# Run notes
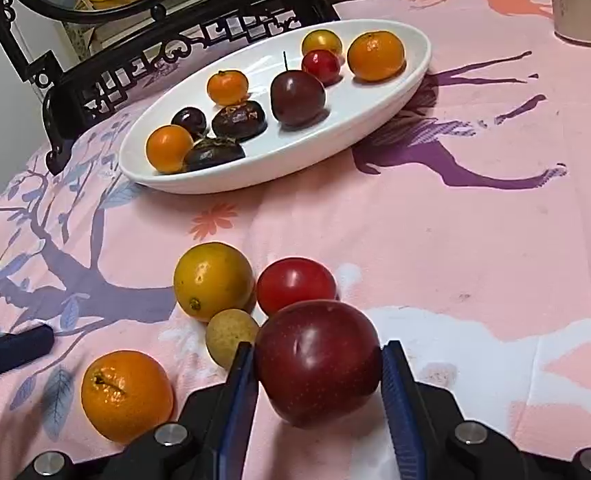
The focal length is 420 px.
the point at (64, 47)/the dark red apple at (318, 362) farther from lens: the point at (64, 47)
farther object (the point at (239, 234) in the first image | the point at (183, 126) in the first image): the point at (183, 126) in the first image
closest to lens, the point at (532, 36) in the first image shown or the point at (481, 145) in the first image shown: the point at (481, 145) in the first image shown
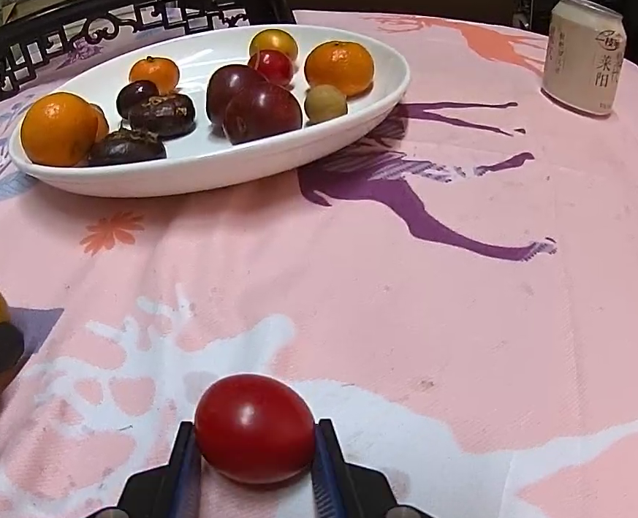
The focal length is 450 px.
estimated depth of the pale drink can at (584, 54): 27.4 centimeters
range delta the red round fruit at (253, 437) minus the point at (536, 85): -23.7 centimeters
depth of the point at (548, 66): 31.4 centimeters
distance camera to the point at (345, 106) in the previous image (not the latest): 29.5 centimeters
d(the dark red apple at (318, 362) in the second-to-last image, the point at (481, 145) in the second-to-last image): 17.6 centimeters
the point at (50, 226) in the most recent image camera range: 20.8 centimeters
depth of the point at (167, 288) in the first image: 22.9 centimeters
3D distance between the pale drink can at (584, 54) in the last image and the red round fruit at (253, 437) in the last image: 34.6 centimeters
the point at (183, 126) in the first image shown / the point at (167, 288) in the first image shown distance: 15.2 centimeters
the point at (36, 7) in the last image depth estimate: 104.5 centimeters
